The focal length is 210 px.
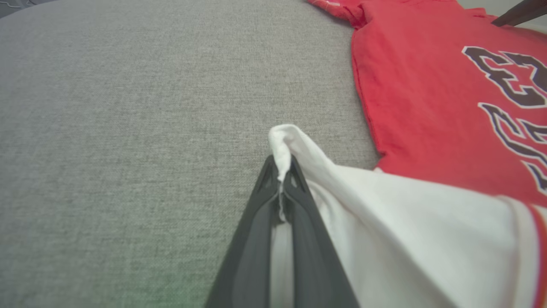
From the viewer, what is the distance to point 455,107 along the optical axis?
13.5 centimetres

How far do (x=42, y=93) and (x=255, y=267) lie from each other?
0.18 meters

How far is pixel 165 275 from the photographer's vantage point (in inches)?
3.12

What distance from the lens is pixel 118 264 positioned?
0.08m

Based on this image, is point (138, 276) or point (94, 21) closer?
point (138, 276)

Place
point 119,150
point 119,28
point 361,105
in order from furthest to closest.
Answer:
point 119,28 > point 361,105 > point 119,150

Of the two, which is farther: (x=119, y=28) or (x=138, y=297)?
(x=119, y=28)

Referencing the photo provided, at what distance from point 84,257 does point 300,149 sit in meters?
0.10

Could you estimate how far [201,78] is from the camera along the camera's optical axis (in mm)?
142

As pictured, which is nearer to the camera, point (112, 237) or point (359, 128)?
point (112, 237)

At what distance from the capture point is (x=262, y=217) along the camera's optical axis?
6.9 cm

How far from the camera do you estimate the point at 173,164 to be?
0.342 ft

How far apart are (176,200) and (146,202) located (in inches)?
0.52

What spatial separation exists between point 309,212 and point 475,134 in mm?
125

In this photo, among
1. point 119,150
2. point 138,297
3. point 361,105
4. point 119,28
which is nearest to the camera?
point 138,297

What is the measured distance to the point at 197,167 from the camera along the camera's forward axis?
0.10m

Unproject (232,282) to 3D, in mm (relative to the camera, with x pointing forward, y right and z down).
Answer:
(52, -10, 35)

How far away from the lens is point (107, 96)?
0.424ft

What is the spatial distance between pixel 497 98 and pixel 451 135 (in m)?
0.07

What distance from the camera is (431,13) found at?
23.1 cm

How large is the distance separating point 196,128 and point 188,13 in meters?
0.16

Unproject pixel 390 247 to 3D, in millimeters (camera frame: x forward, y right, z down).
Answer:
(82, 47, 41)

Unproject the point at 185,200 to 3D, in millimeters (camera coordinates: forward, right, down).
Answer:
(95, -40, 25)
